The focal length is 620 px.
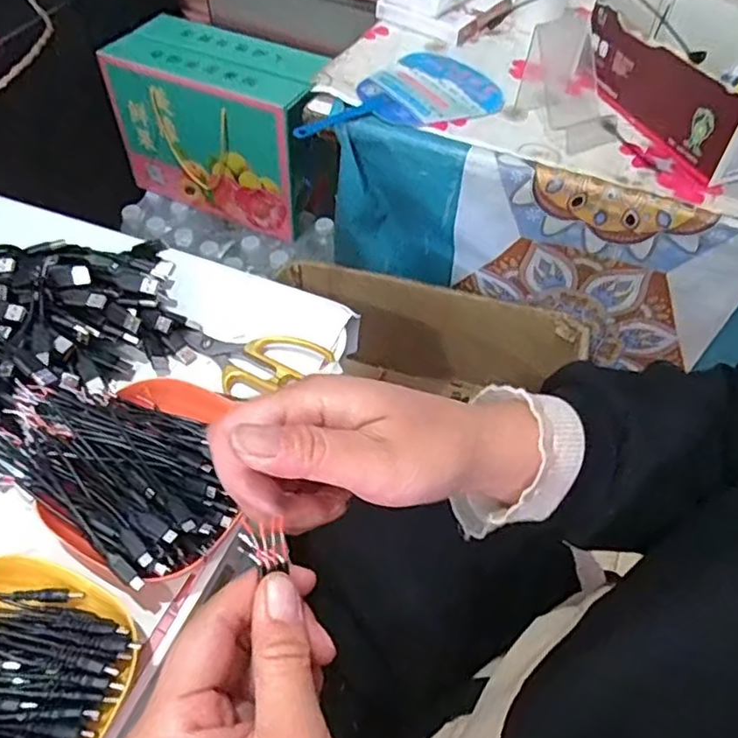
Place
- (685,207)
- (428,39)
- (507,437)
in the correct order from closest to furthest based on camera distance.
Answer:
1. (507,437)
2. (685,207)
3. (428,39)

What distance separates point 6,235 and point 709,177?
71.5cm

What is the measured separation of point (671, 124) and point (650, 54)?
0.249ft

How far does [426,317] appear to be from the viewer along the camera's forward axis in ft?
2.81

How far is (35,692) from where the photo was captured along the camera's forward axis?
1.107ft

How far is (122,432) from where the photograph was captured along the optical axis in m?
0.42

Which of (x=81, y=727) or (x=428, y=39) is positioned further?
(x=428, y=39)

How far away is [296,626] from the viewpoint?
22.4 cm

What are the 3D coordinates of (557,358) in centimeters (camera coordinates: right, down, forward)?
(25.6, -1.4, 85.1)

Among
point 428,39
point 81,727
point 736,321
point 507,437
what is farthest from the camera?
point 428,39

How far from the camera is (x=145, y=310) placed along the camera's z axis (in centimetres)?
50.7

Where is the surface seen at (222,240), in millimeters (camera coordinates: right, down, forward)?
(-241, -212, 1022)

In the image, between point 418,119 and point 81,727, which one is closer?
point 81,727

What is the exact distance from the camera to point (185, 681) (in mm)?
202

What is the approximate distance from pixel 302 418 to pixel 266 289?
33.9 centimetres

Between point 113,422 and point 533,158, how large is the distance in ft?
1.66

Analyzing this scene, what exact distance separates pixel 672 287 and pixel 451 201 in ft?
0.88

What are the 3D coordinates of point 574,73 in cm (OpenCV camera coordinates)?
(24.4, -35.0, 74.3)

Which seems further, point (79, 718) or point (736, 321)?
point (736, 321)

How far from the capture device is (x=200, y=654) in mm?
210

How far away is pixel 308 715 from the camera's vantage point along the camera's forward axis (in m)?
0.20

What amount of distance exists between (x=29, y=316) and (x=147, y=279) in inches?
3.58

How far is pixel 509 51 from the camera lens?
0.83 m
